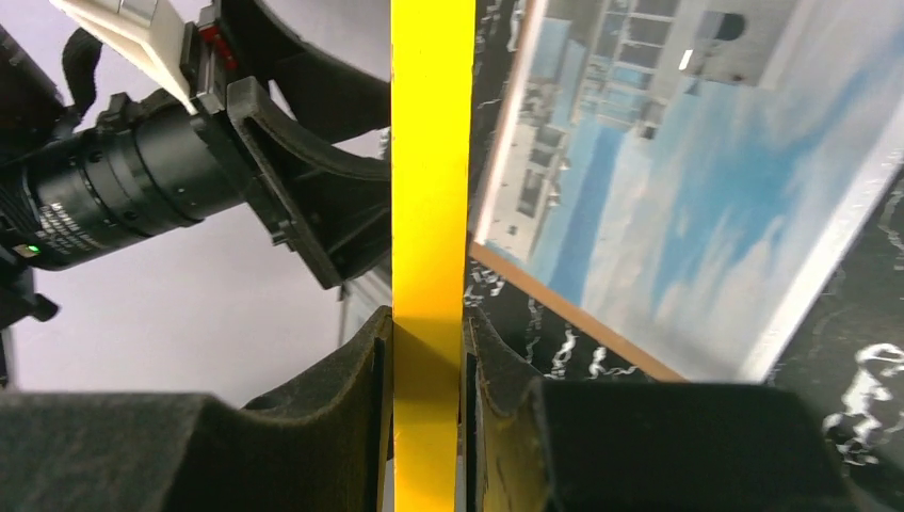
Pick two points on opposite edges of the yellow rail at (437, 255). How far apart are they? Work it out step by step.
Physical span ≈ 1.9 cm
Edge pixels: (392, 255), (465, 255)
Apparent span = 465 − 392 = 73 px
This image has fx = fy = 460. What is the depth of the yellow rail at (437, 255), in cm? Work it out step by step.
Distance from the camera = focal length × physical span / apparent span = 460 × 1.9 / 73 = 12.0 cm
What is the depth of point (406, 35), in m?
0.109
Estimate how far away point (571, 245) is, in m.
0.427
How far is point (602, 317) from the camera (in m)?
0.410
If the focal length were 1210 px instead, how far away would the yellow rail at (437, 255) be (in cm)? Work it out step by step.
Distance from the camera = focal length × physical span / apparent span = 1210 × 1.9 / 73 = 31.5 cm
